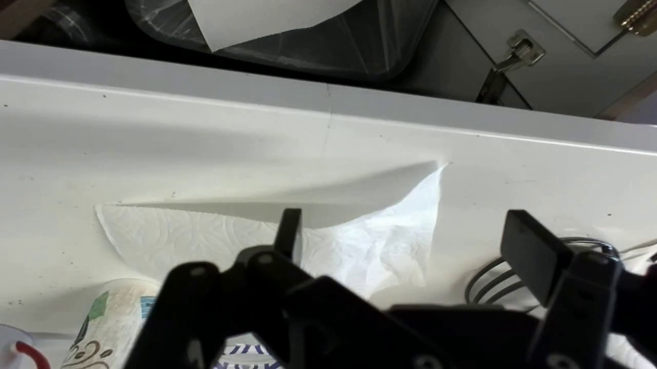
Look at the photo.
Distance of point column 550, row 98 from the lens?
36.1cm.
How much farther into the scene does point column 401, row 67 lie than point column 381, row 194?
26.4cm.
Find the depth of point column 578, row 228.
35.5cm.
Looking at this photo, is point column 41, row 134 or point column 586, row 135 farther from where the picture was taken?
Point column 586, row 135.
I'd like the distance from the camera to point column 315, row 94.
25.3cm.
Length of the straight line joining point column 401, row 67 and point column 41, row 134?
45.9cm.
